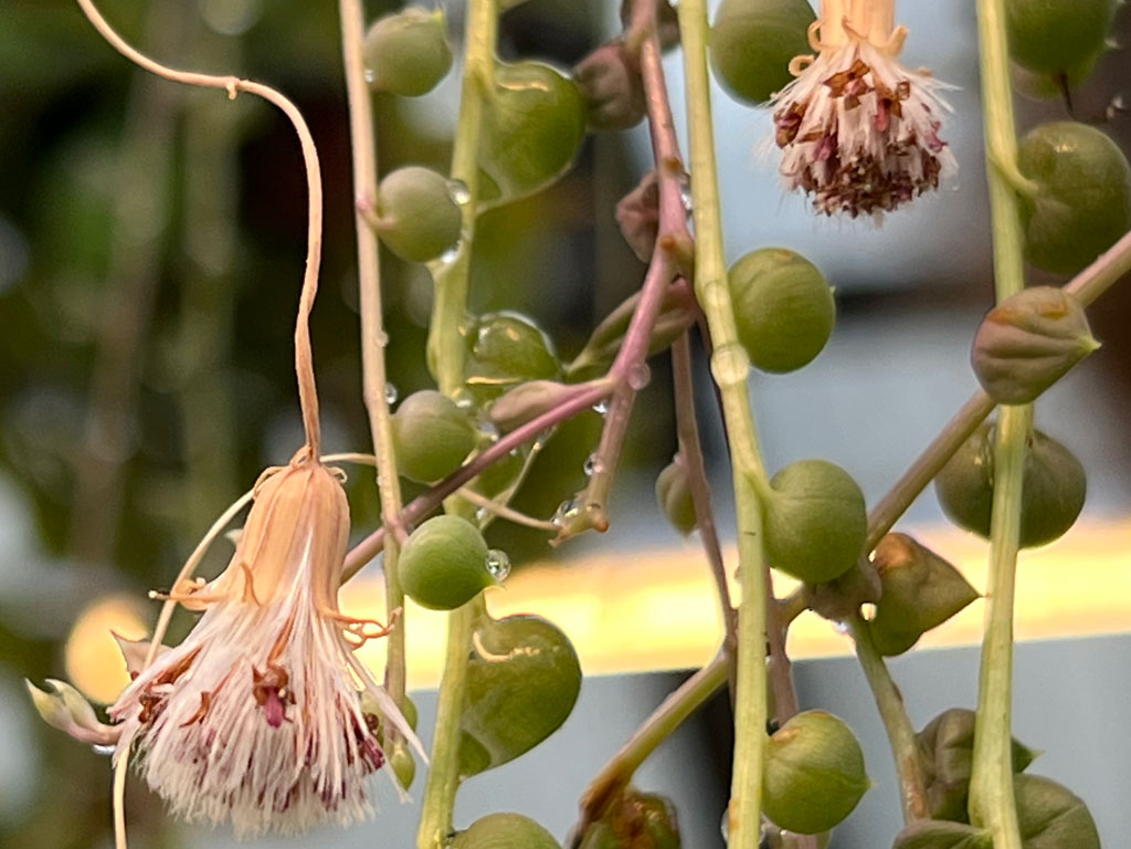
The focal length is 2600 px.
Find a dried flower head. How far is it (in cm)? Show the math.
Location: (265, 677)
Endpoints: (238, 836), (308, 457)
Apparent size = √((308 − 238)² + (836 − 457)²) = 385 px
Actual size ≈ 1.9 cm
Depth = focal length × actual size ÷ apparent size = 2600 × 1.9 ÷ 385 = 12.8 cm
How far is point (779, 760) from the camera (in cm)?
12.5
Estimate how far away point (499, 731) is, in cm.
13.4
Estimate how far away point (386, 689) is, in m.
0.131
